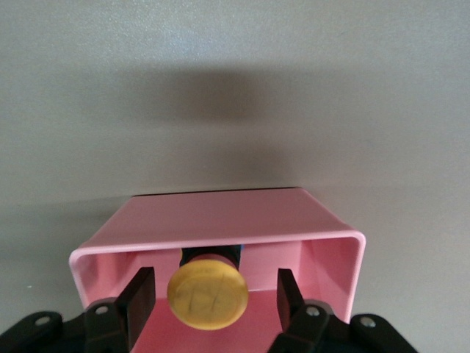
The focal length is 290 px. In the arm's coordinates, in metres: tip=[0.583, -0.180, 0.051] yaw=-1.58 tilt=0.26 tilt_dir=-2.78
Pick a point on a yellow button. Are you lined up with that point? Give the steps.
Yellow button: at (207, 296)
Spot straight below the gripper: (218, 281)
Error right in the picture ~ -0.006 m
Error up in the picture ~ 0.017 m, ignoring height (the point only appears below the landing spot because of the viewpoint)
Picture right, in the arm's axes = (cos(yaw), sin(yaw)) = (cos(-1.58), sin(-1.58)) = (-0.009, -1.000)
Picture up, in the arm's axes = (-sin(yaw), cos(yaw)) = (1.000, -0.009)
Move = error right * picture right + error up * picture up = -0.006 * (-0.009, -1.000) + 0.017 * (1.000, -0.009) = (0.017, 0.006) m
New position = tip + move = (0.583, -0.180) + (0.017, 0.006) = (0.600, -0.174) m
Length of the move = sqrt(0.017**2 + 0.006**2) = 0.018 m
Lined up (within 0.02 m)? 0.018 < 0.02, so yes
